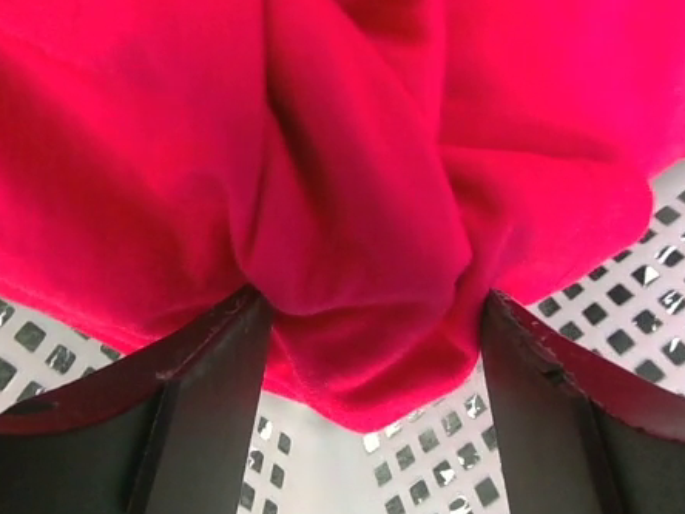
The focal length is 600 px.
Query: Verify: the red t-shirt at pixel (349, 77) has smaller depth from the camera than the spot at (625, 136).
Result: Yes.
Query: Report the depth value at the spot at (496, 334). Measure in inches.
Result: 5.0 inches.
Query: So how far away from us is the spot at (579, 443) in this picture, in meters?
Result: 0.075 meters.
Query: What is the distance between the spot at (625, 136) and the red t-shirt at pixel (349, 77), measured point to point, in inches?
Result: 2.8 inches.
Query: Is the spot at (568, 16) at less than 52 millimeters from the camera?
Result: No.
